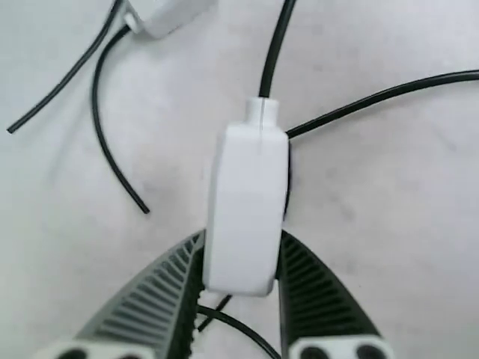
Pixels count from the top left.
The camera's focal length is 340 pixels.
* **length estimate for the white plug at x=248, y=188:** 6.3 centimetres
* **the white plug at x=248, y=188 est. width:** 2.3 centimetres
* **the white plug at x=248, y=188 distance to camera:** 10.3 centimetres
